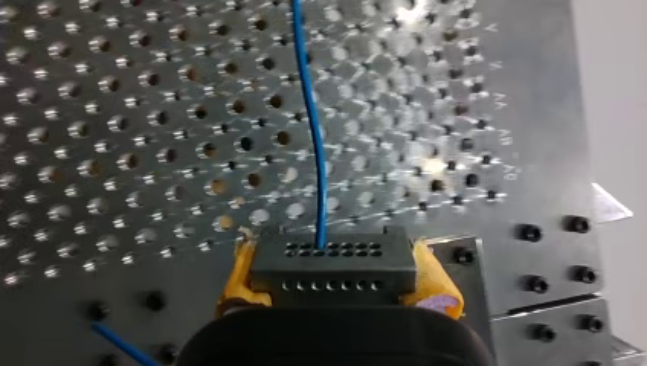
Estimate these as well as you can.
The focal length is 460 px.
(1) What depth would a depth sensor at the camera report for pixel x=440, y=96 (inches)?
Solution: 9.9
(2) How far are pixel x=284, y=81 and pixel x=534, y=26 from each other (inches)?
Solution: 5.5
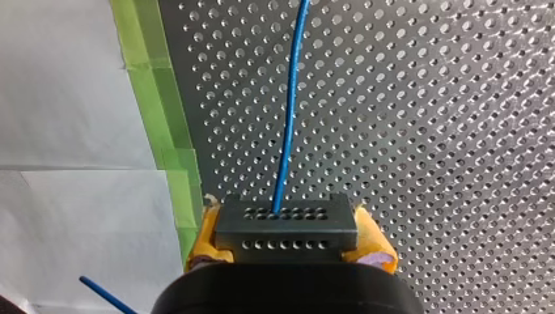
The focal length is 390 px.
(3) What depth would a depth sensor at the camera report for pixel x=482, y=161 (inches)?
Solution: 16.9
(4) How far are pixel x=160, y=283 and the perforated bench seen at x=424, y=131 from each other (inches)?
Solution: 15.8
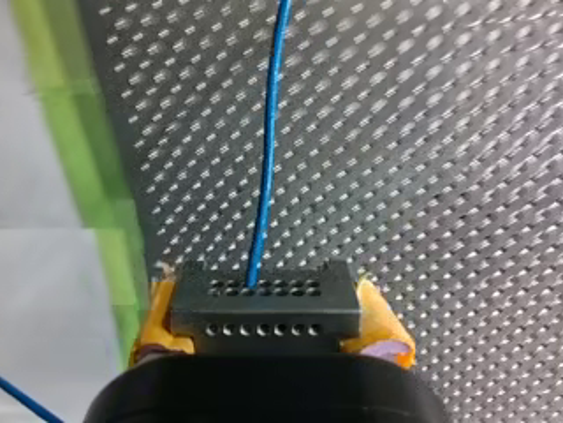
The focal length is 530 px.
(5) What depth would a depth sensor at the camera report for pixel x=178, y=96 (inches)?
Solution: 16.1
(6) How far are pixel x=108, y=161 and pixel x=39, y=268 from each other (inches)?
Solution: 5.4
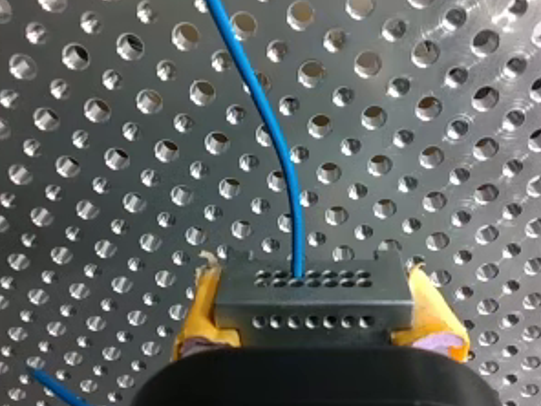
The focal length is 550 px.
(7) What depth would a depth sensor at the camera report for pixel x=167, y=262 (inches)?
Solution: 9.6
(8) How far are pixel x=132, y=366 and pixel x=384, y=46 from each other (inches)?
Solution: 7.7
